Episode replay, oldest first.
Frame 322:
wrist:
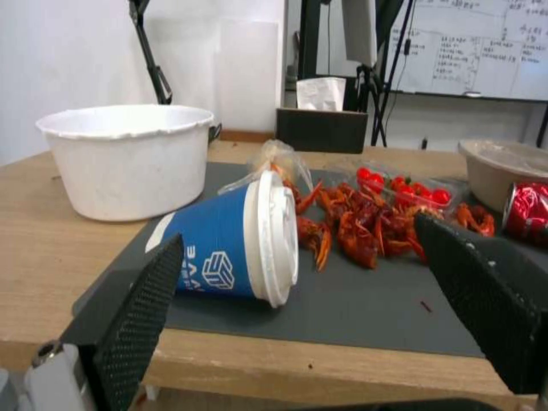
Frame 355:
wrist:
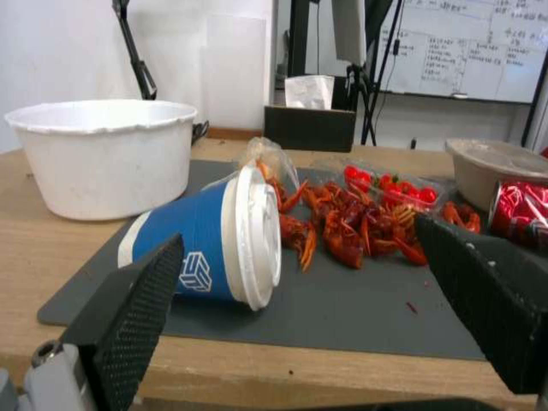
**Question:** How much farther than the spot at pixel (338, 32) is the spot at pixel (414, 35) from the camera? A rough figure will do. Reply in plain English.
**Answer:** Taking the spot at pixel (338, 32) as the reference, the spot at pixel (414, 35) is farther away by 821 mm.

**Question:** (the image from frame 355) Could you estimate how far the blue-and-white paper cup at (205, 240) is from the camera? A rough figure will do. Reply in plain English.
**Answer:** The distance from the camera to the blue-and-white paper cup at (205, 240) is 202 mm.

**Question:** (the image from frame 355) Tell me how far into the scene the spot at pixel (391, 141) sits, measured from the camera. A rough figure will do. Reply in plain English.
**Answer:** In camera coordinates, the spot at pixel (391, 141) has a depth of 2738 mm.

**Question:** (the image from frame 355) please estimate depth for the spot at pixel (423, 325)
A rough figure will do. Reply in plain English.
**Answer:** The depth at the spot at pixel (423, 325) is 231 mm.

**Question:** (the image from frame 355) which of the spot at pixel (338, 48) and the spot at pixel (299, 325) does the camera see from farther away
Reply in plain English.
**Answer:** For the spot at pixel (338, 48) versus the spot at pixel (299, 325), the deeper object is the spot at pixel (338, 48).

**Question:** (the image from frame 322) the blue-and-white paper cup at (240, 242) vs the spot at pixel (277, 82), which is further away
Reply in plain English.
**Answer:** Ranking the blue-and-white paper cup at (240, 242) and the spot at pixel (277, 82) by depth, the farther comes out as the spot at pixel (277, 82).

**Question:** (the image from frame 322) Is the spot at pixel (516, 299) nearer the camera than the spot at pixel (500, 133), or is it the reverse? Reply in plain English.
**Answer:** Looking at the spot at pixel (516, 299) and the spot at pixel (500, 133), what sits nearer the lens is the spot at pixel (516, 299).

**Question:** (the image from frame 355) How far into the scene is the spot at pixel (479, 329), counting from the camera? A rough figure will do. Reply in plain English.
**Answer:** The photo places the spot at pixel (479, 329) at a depth of 83 mm.

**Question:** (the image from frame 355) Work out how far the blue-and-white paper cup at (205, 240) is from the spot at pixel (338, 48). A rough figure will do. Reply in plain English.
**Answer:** A string stretched from the blue-and-white paper cup at (205, 240) to the spot at pixel (338, 48) would measure 1498 mm.

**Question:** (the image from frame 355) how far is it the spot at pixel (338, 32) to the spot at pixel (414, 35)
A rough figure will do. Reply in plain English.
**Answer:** The distance separating the spot at pixel (338, 32) and the spot at pixel (414, 35) is roughly 1215 mm.

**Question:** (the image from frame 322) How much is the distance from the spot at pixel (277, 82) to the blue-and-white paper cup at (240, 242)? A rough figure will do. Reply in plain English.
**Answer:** A straight line from the spot at pixel (277, 82) to the blue-and-white paper cup at (240, 242) would be 584 mm long.

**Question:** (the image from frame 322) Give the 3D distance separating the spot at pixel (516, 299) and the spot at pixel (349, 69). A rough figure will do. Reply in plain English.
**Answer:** The vector from the spot at pixel (516, 299) to the spot at pixel (349, 69) has a length of 2572 mm.

